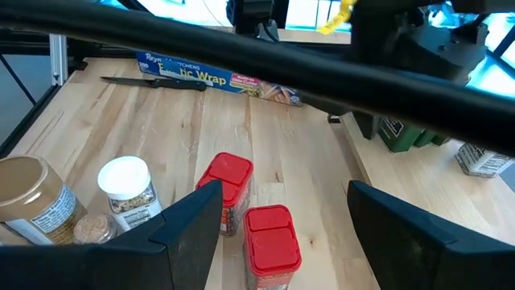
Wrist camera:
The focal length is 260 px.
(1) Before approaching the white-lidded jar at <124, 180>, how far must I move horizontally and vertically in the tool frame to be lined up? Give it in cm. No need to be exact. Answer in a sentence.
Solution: Aligning the claw with the white-lidded jar at <124, 180> in the end effector's frame takes 14 centimetres left and 6 centimetres down.
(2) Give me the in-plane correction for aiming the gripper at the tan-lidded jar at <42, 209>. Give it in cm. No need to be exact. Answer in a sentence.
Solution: Move the gripper 21 centimetres left and 8 centimetres down.
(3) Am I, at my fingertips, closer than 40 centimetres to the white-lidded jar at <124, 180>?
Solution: yes
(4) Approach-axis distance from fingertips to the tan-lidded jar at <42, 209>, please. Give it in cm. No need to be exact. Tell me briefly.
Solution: Roughly 11 centimetres ahead of the tips.
